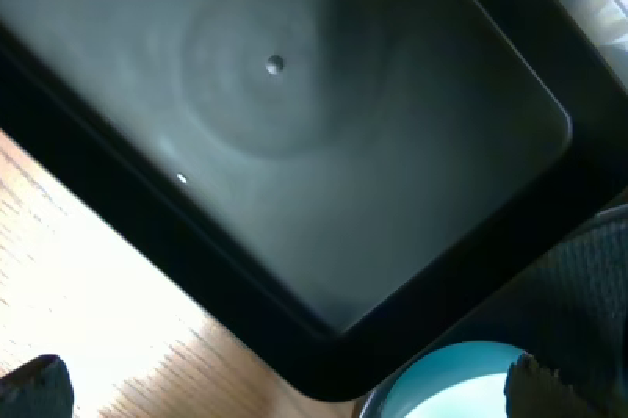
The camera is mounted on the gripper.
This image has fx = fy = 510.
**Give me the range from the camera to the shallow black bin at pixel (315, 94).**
About 23.6 cm.

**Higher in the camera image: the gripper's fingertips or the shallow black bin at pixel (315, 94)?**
The shallow black bin at pixel (315, 94).

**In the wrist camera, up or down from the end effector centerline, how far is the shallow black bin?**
1.2 cm up.

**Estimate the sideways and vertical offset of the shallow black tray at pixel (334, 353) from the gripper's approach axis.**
2.3 cm to the right and 11.6 cm down.

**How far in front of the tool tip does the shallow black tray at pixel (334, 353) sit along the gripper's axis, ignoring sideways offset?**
About 13.2 cm.

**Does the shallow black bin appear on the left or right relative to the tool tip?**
Right.

